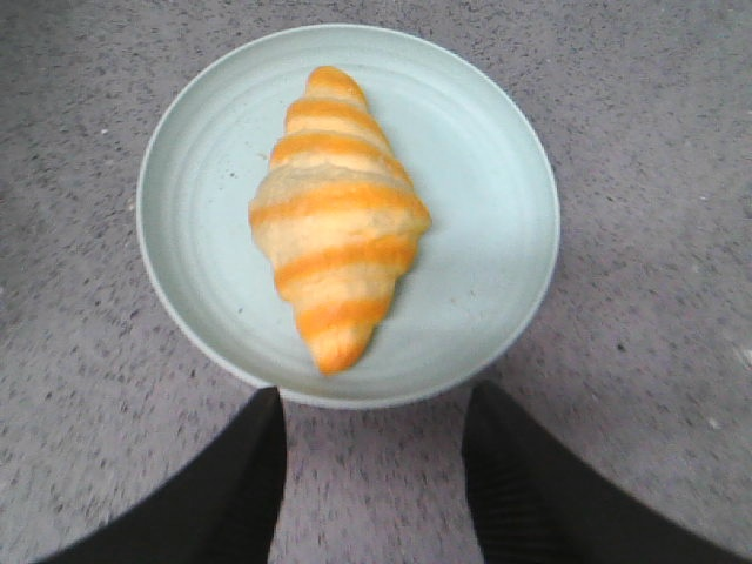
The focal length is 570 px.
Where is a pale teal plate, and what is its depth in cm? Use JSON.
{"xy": [492, 213], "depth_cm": 30.6}
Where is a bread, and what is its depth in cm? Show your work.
Pixel: (335, 217)
Endpoints: (264, 254), (410, 178)
Size in pixels = sqrt((410 - 264)^2 + (254 - 178)^2) = 165 px
Actual size ≈ 7.7 cm
Distance from the camera = focal length * actual size / size in pixels = 570 * 7.7 / 165 = 26.6 cm
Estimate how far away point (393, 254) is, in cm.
25.6
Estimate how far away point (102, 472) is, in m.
0.246
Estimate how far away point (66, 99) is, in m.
0.309
